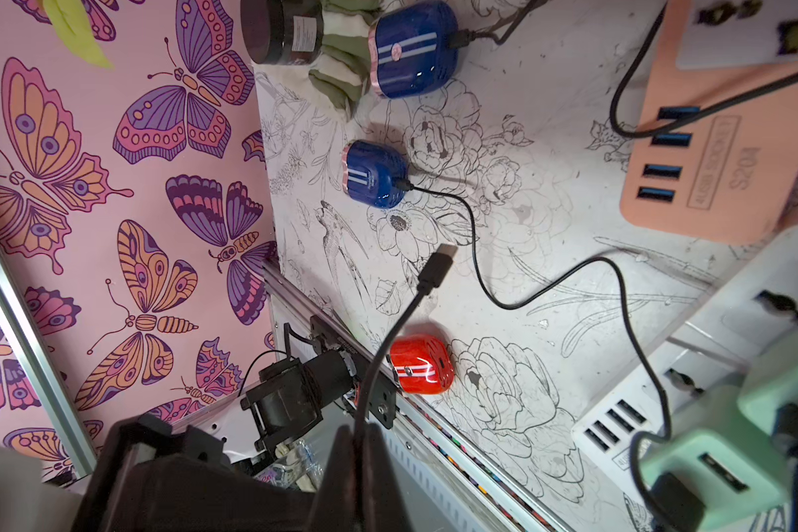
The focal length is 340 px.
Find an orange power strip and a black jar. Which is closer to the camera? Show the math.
Orange power strip: pixel (708, 184), depth ≈ 13.4 cm
Black jar: pixel (281, 8), depth ≈ 31.1 cm
Depths: 13.4 < 31.1
Closer: orange power strip
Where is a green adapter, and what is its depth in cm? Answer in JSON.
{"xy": [721, 457], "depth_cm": 11.7}
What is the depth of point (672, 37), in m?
0.132
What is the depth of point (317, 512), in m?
0.065
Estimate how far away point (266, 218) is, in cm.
70.3
